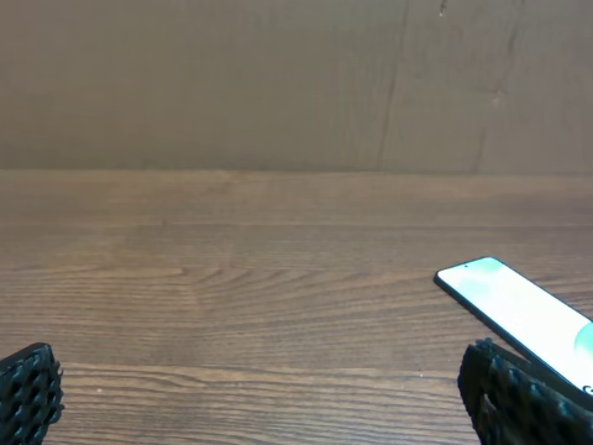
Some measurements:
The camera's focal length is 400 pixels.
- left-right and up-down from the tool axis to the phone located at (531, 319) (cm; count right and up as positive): (23.1, -14.2)
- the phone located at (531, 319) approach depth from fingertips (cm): 18.8
